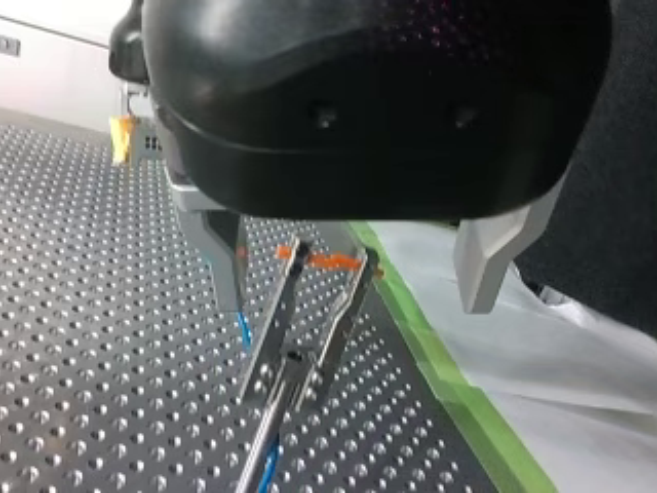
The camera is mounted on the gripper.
Question: i need the depth for the orange-tipped clip at [280, 313]
Roughly is fine.
Answer: About 8in.

Question: How far from pixel [571, 292] is the orange-tipped clip at [280, 313]? Roughly is fine.
Answer: Looks like 29in.

Question: Pixel [66, 282] to pixel [7, 383], how far? Roughly is fine.
Answer: 5in

